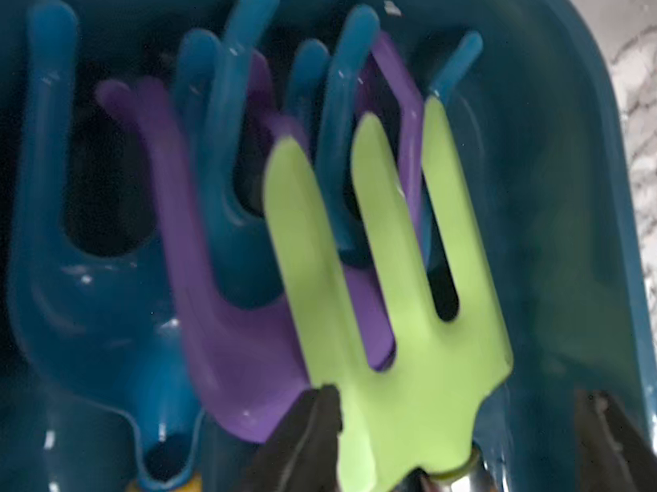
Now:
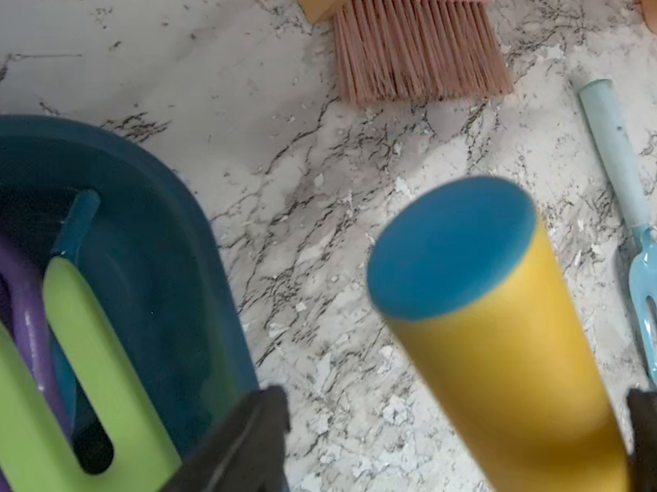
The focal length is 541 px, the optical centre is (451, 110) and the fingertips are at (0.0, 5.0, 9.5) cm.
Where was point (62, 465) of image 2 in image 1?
[423, 300]
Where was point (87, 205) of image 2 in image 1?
[470, 46]
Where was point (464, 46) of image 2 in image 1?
out of view
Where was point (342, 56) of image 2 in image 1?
out of view
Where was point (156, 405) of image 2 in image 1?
[494, 274]
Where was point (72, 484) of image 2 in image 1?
[430, 321]
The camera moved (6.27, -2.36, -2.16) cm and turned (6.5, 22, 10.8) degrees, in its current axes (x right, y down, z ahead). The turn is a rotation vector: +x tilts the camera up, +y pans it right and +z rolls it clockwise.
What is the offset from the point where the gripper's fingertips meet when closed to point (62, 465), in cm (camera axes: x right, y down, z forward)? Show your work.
In image 1: (423, 300)
Lens distortion: small
Without the rotation = (423, 300) rotated by (-6.5, -22, -10.8) degrees = (243, 417)
Disparity in x = 243 - 62 = 181 px
Pixels from centre = 243 - 451 = -208 px
Depth = (focal length · move right - pixels from centre · move ahead) / disparity = (541 · 6.27 - (-208) · (-2.16)) / 181 = (3392.07 - 449.28) / 181 = 2942.79 / 181 = 16.3 cm
Right of the camera ≈ -11.8 cm
Down from the camera ≈ 10.1 cm
From the fingertips = (right, down, depth) - fingertips = (-11.8, 10.1, 16.3) - (0.0, 5.0, 9.5) = (-11.8, 5.1, 6.8) cm
Between the fingers? no
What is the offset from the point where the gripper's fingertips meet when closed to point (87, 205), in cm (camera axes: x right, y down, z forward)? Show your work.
In image 1: (470, 46)
Lens distortion: small
Without the rotation = (470, 46) rotated by (-6.5, -22, -10.8) degrees = (248, 124)
Disparity in x = 248 - 87 = 161 px
Pixels from centre = 248 - 451 = -203 px
Depth = (focal length · move right - pixels from centre · move ahead) / disparity = (541 · 6.27 - (-203) · (-2.16)) / 161 = (3392.07 - 438.48) / 161 = 2953.59 / 161 = 18.3 cm
Right of the camera ≈ -12.4 cm
Down from the camera ≈ 3.0 cm
From the fingertips = (right, down, depth) - fingertips = (-12.4, 3.0, 18.3) - (0.0, 5.0, 9.5) = (-12.4, -2.0, 8.8) cm
Between the fingers? no
